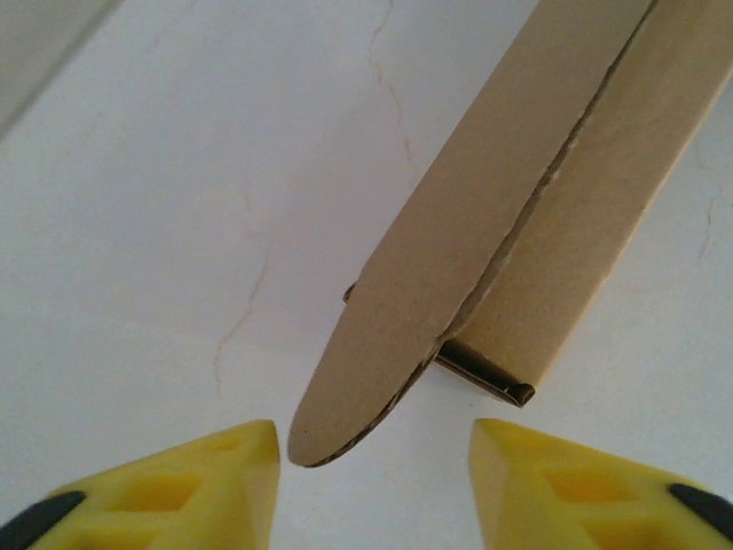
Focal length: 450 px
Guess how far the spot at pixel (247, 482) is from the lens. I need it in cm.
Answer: 7.0
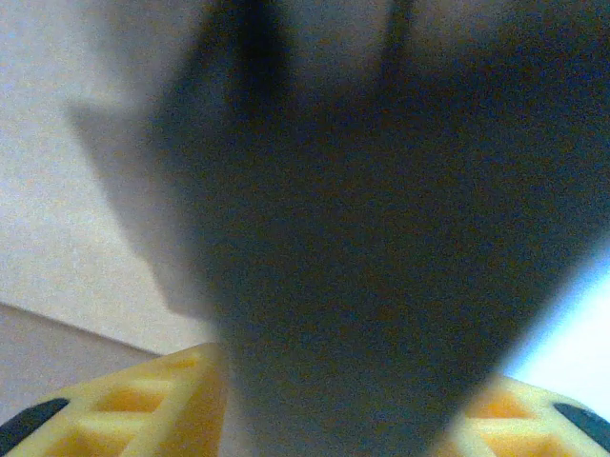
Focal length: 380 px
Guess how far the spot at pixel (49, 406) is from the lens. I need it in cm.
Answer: 6.2
